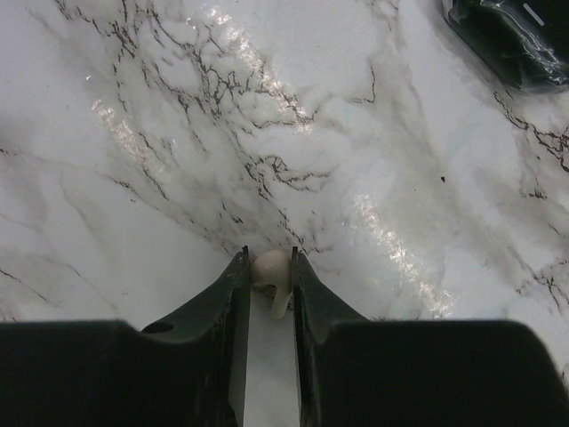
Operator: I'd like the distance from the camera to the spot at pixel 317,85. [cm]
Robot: 14.3 cm
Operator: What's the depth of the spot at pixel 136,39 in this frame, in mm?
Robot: 139 mm
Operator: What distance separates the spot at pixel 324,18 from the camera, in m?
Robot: 0.139 m
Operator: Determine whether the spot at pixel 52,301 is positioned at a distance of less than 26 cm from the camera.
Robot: Yep
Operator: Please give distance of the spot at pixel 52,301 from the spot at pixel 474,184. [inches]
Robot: 7.7 in
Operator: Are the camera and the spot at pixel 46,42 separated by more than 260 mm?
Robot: Nope
